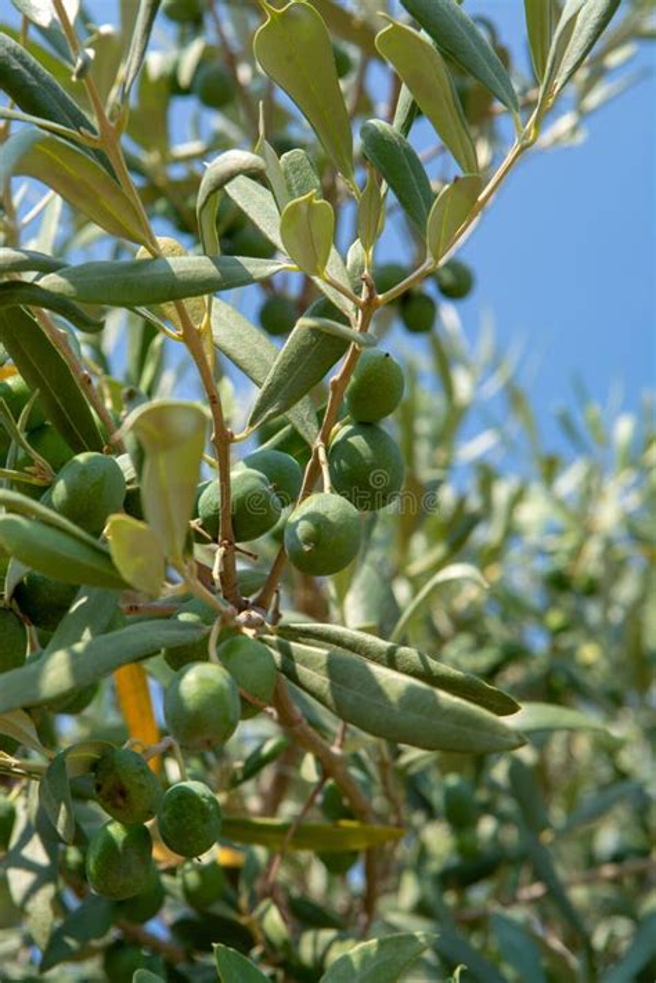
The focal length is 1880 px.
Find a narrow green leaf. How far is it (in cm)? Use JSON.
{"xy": [393, 703], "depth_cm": 38.2}
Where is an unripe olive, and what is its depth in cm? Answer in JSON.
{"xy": [366, 466], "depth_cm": 41.9}
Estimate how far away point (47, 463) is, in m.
0.436
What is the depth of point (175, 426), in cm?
34.8
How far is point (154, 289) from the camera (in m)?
0.389
